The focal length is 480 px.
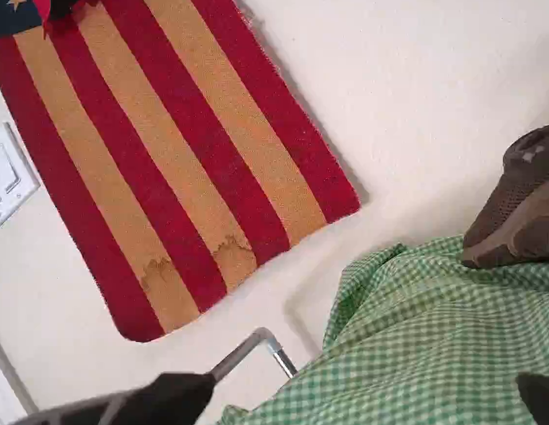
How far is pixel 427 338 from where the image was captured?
0.252 meters

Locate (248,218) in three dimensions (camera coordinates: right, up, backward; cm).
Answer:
(-3.3, -0.6, -58.3)

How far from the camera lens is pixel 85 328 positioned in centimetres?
66.7

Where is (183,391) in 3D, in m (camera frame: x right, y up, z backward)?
(-0.021, -0.039, -0.104)

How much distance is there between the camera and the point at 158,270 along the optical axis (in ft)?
2.022

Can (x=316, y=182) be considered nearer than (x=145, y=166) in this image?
Yes

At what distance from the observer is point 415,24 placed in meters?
0.525

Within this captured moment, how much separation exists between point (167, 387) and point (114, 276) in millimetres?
552

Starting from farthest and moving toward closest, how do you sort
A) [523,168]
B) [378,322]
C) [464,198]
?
[464,198], [378,322], [523,168]

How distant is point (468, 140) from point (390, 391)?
371 millimetres

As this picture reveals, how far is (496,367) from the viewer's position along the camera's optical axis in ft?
0.653

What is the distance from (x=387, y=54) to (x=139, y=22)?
31.8 centimetres

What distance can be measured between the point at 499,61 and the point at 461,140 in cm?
9.6

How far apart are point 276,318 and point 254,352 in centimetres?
5.1

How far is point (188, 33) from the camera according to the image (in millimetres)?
607

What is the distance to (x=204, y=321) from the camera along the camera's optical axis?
23.88 inches

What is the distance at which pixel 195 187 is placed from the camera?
23.87 inches

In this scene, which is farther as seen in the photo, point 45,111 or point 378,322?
point 45,111

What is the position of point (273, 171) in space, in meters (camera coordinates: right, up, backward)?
(-0.003, 0.051, -0.573)

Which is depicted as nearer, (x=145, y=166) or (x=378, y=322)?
(x=378, y=322)

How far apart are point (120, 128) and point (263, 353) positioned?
0.337 metres

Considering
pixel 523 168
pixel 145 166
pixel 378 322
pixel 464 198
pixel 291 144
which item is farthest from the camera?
pixel 145 166

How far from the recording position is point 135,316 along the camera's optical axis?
60.3 centimetres
